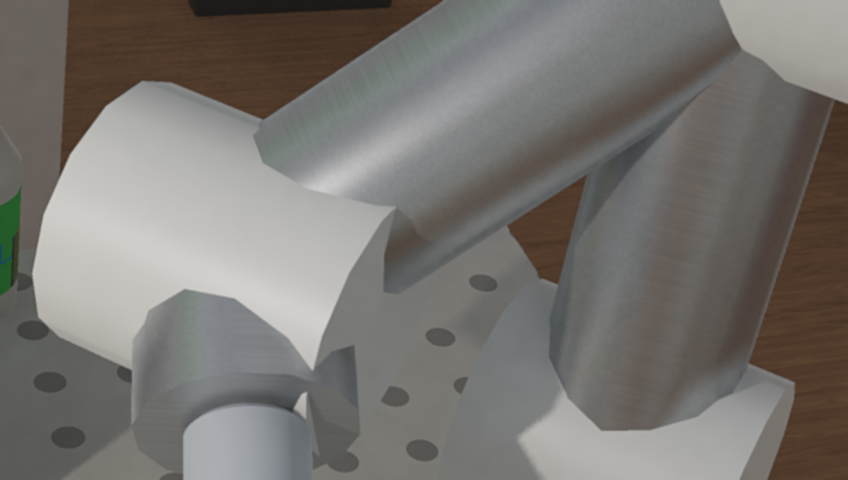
How much distance separates the camera from the spot at pixel 762,392?
(A) 41.3 cm
(B) 11.6 cm
(C) 21.9 cm
(D) 78.1 cm
(D)

How much distance separates the camera from the spot at pixel 94,146?
(A) 21.3 cm
(B) 128.8 cm
(C) 38.8 cm
(D) 70.7 cm
(D)

How much distance separates the camera from the spot at pixel 789,286?
(A) 1198.1 cm
(B) 258.8 cm
(C) 556.8 cm
(D) 2577.9 cm
(B)

How much distance separates the camera from the spot at pixel 11,11?
(A) 208.1 cm
(B) 103.0 cm
(A)

